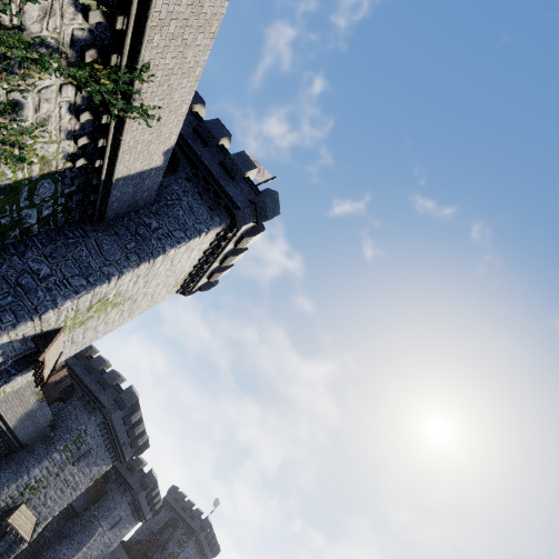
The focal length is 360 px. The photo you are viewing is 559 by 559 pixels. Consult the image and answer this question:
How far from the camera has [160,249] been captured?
16.2 metres

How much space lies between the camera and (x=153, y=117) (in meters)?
10.9

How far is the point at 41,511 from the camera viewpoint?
33471 mm

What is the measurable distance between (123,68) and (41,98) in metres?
2.22

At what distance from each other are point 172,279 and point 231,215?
5934 millimetres

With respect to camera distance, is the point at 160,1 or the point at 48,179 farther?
the point at 48,179

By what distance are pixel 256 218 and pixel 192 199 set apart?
3.63 m

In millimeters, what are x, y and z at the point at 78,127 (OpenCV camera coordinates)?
(-6129, -4635, 10346)

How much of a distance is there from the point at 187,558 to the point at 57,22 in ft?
269

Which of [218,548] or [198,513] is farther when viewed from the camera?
[218,548]

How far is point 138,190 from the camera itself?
1488 cm

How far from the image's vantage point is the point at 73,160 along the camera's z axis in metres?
11.3

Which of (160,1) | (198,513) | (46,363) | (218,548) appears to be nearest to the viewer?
(160,1)

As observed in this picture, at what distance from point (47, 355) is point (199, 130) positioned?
1353cm

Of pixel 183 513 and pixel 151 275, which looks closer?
pixel 151 275

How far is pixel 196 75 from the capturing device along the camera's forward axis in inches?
435

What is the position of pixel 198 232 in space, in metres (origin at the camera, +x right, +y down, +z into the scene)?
(-4.16, -2.41, 17.62)

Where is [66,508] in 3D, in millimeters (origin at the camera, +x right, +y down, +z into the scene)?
(-24799, 26198, 41545)

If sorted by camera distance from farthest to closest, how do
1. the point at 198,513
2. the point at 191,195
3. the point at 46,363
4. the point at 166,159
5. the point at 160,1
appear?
the point at 198,513 > the point at 191,195 > the point at 46,363 > the point at 166,159 > the point at 160,1

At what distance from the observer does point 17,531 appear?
30.6m

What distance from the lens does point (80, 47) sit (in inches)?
323

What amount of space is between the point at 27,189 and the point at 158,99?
17.0ft

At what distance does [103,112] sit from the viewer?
10.2 metres
